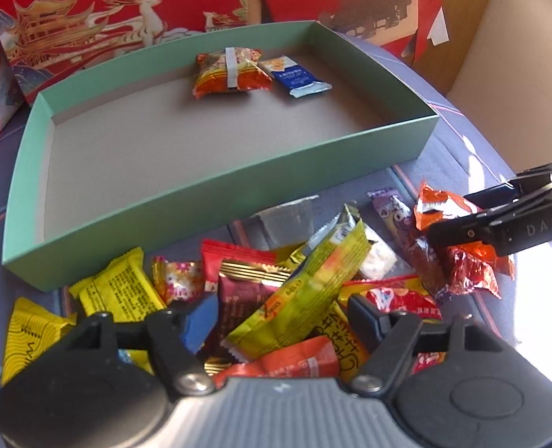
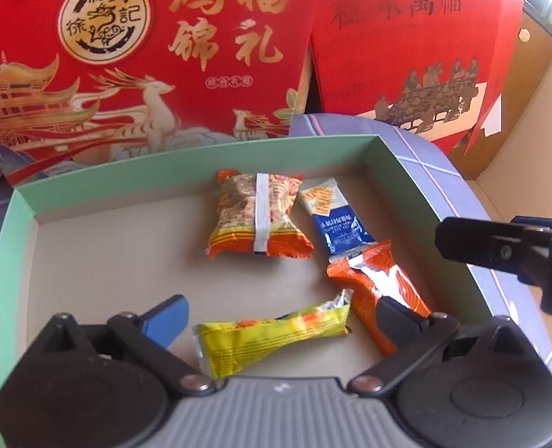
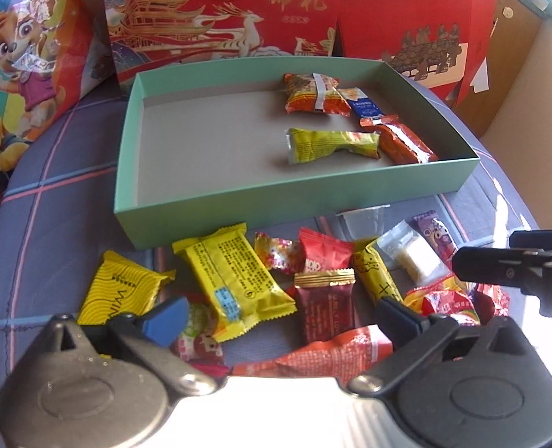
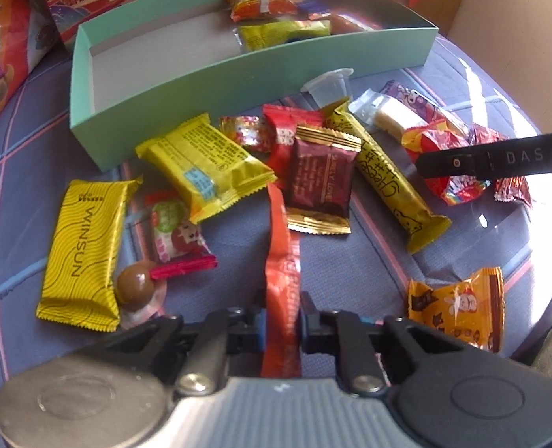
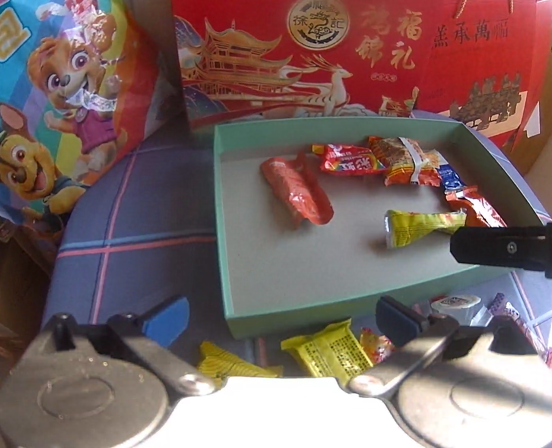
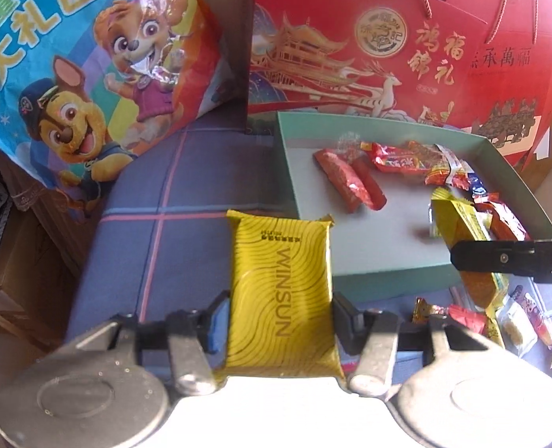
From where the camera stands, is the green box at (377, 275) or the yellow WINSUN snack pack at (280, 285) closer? the yellow WINSUN snack pack
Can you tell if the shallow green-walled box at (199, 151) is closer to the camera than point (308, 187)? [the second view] yes
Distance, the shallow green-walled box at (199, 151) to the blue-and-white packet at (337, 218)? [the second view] about 13.7 cm
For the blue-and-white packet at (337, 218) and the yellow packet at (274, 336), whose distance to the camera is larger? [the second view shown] the blue-and-white packet
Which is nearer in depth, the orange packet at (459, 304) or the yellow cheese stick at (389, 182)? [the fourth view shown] the orange packet
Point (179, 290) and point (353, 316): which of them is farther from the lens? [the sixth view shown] point (179, 290)
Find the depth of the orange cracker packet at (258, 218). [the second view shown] about 21.7 cm
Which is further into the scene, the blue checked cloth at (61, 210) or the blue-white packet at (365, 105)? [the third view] the blue-white packet
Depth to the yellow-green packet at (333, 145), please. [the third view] about 29.8 cm
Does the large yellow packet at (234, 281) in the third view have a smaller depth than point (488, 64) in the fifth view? yes
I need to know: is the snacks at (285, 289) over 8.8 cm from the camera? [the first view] yes
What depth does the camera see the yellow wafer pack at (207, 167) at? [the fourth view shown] about 17.9 cm
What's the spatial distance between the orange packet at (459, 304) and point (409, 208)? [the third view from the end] about 7.2 cm
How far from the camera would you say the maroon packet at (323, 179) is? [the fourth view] about 19.5 cm
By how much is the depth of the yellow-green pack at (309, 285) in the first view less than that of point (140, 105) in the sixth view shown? 17.3 cm
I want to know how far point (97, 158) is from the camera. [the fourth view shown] about 19.6 cm
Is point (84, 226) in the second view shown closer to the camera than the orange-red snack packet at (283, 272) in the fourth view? no
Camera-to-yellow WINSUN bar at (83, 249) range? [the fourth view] about 16.5 cm
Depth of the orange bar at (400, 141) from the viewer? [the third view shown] about 32.3 cm
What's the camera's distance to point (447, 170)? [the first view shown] about 27.2 cm
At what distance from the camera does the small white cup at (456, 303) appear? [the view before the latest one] about 22.9 cm
